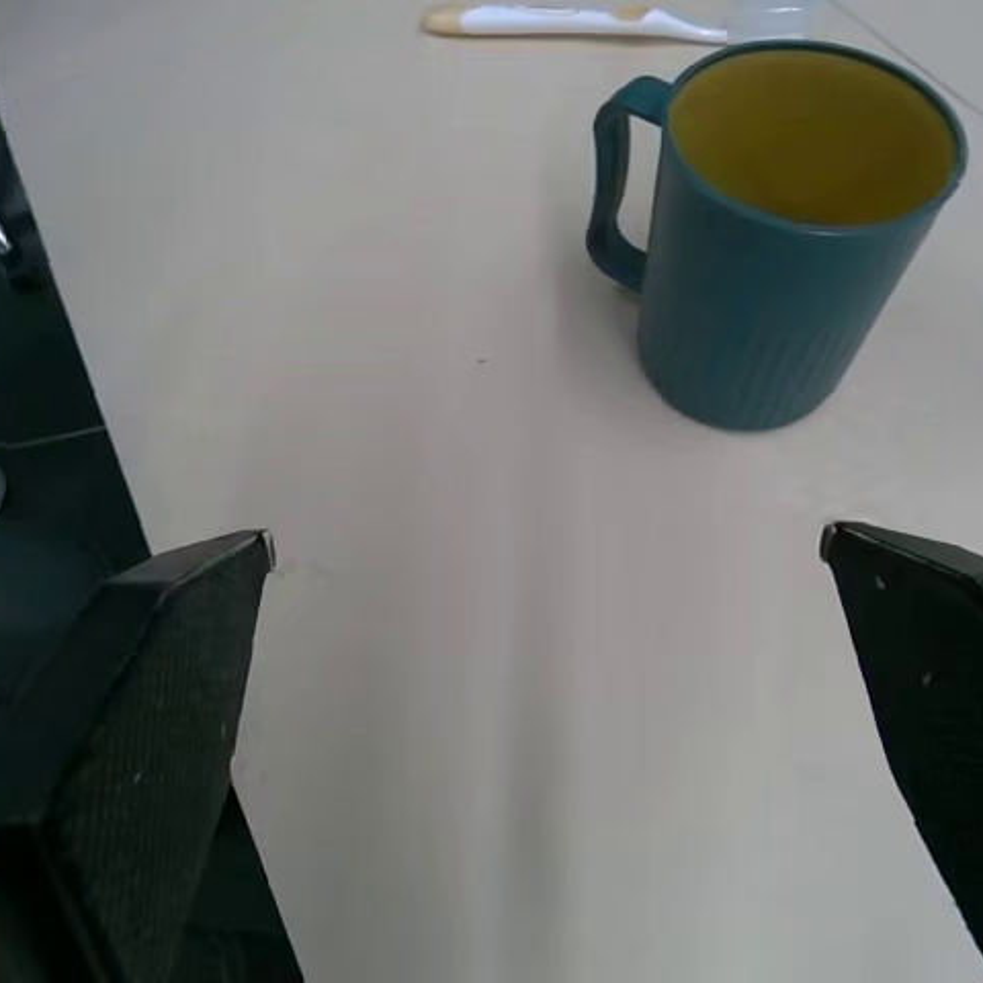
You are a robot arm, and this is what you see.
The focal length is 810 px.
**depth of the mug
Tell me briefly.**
Maybe 20.1 cm.

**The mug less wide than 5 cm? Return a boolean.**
false

